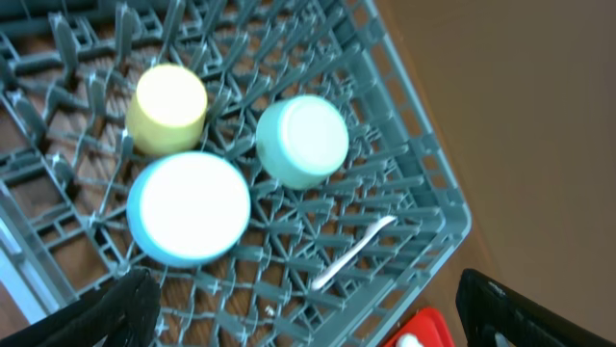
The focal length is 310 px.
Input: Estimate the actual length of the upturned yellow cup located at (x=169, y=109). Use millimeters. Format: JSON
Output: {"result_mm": 93}
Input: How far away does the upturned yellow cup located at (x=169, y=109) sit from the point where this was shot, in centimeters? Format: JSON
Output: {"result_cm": 28}
